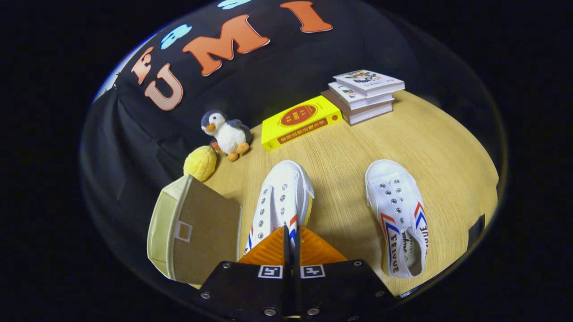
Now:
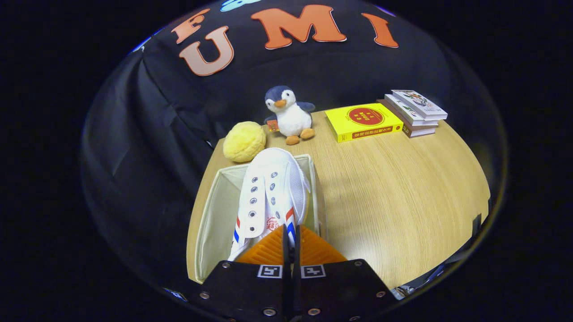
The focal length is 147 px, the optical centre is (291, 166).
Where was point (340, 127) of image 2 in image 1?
[267, 135]
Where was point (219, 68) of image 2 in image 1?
[177, 101]
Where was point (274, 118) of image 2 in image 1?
[215, 140]
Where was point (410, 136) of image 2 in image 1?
[351, 123]
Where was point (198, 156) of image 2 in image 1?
hidden
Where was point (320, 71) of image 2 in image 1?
[255, 82]
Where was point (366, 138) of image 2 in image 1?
[295, 140]
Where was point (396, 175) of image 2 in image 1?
[317, 178]
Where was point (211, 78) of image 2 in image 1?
[175, 111]
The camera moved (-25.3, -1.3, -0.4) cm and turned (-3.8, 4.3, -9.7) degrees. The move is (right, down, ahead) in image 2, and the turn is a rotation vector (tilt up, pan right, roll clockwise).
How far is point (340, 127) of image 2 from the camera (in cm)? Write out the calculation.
Same point in image 1: (267, 135)
Lens distortion: too large to triangulate
Depth ≈ 45.7 cm
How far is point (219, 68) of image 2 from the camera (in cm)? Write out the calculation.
Same point in image 1: (177, 101)
Lens distortion: too large to triangulate
Depth ≈ 48.5 cm
